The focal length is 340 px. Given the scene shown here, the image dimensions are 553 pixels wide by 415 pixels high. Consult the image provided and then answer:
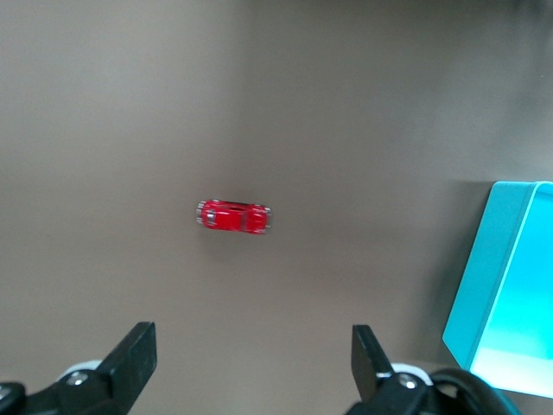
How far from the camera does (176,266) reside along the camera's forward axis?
1.848 ft

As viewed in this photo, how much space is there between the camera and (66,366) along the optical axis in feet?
1.949

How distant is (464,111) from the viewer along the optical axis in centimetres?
52.8

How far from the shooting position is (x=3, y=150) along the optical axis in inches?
20.47

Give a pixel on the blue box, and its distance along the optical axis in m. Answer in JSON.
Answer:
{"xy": [511, 294], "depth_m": 0.592}

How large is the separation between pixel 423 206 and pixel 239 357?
1.365 feet

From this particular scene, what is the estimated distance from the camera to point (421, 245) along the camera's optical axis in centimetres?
56.9

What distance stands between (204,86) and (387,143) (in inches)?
11.84

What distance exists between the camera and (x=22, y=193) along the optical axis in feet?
1.751

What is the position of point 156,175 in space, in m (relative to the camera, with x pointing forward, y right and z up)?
(0.534, -0.195, 0.054)

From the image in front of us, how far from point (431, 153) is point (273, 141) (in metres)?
0.257

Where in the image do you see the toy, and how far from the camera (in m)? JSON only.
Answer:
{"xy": [233, 217], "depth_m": 0.507}

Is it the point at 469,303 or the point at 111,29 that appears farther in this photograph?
the point at 469,303

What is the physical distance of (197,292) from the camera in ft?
1.881

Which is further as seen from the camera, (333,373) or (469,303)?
(333,373)

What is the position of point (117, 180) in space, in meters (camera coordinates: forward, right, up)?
(0.533, -0.259, 0.046)

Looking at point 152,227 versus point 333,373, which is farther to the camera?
point 333,373

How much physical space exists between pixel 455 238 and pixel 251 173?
363 millimetres

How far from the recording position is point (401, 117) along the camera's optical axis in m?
0.527
